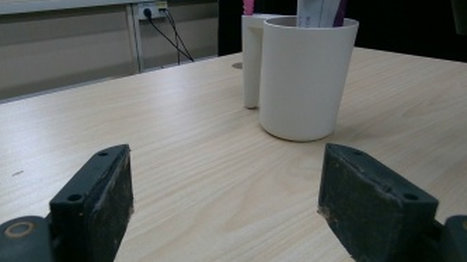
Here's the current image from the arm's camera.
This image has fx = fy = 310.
What's the minimum gripper opening that fits around the cup at pixel [306, 53] (mm)? No need to be exact. 69
